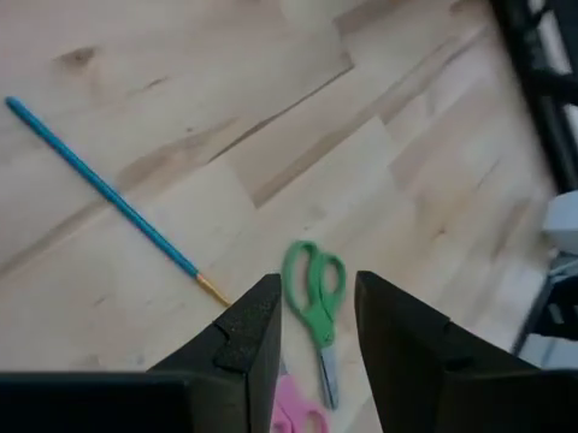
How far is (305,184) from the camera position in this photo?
0.291m

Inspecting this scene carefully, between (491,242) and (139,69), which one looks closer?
(139,69)

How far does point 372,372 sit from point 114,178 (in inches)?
6.98

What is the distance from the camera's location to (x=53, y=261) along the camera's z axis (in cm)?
19.3

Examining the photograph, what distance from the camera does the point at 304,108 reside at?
0.297 metres

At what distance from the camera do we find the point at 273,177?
27.5 cm

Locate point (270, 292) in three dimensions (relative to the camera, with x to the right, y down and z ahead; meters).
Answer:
(-0.004, 0.018, 0.090)

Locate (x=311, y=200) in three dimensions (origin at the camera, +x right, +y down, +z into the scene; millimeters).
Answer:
(17, -12, 293)

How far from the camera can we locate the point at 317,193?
0.974 ft

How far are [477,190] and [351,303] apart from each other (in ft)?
0.744

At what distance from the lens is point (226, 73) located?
26.0 cm

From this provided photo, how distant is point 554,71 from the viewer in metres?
0.504

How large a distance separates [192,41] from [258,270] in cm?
15.4

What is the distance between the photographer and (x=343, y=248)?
30.8 cm

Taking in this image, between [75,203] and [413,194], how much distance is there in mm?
282

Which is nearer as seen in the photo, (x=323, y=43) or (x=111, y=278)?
(x=111, y=278)

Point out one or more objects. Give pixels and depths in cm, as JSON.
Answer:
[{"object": "green scissors", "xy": [316, 300], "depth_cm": 28.0}]

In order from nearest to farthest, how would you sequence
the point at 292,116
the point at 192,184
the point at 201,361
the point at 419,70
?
the point at 201,361 < the point at 192,184 < the point at 292,116 < the point at 419,70
